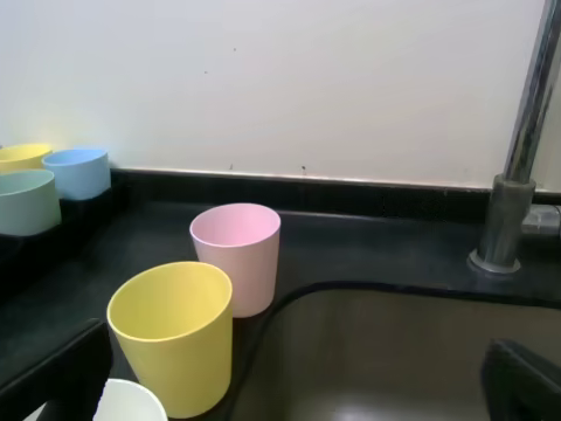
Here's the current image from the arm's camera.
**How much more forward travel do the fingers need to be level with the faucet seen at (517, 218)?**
Close to 9.4 in.

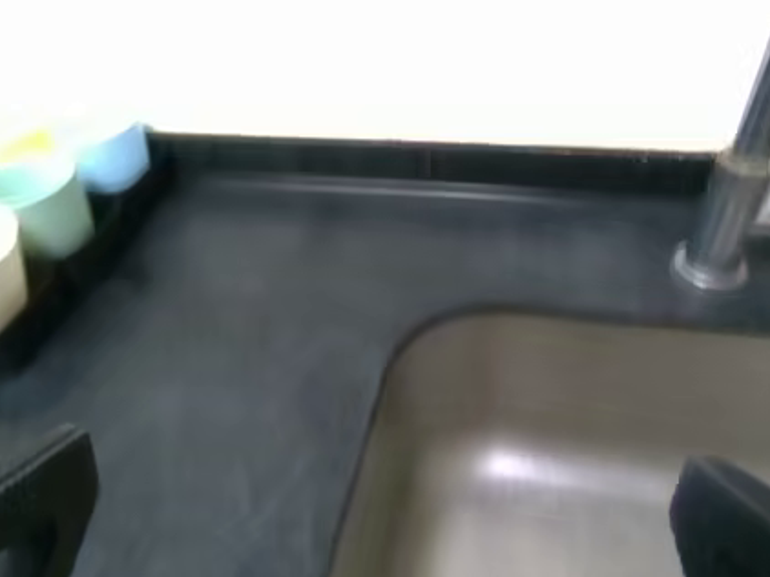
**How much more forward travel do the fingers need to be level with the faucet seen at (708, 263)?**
Close to 11.4 in.

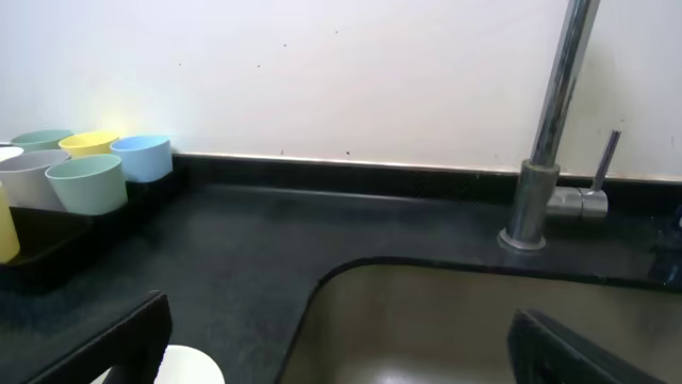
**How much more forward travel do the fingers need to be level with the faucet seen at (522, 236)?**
Close to 9.4 in.

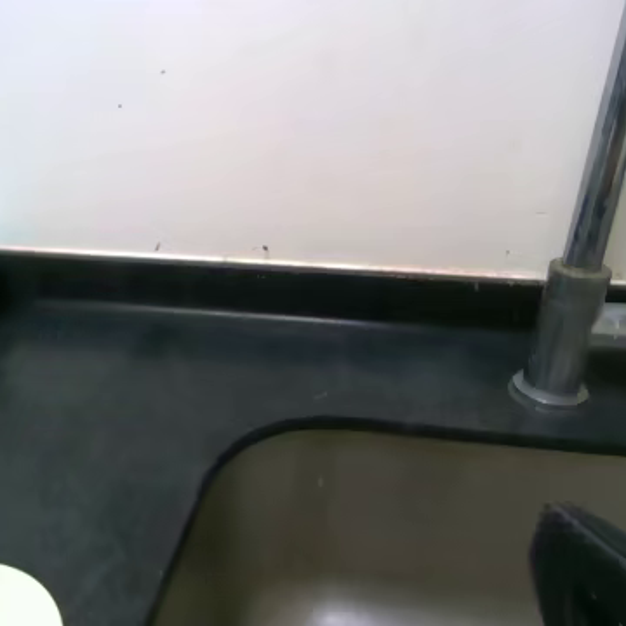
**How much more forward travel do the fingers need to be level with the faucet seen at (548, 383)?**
Close to 9.4 in.

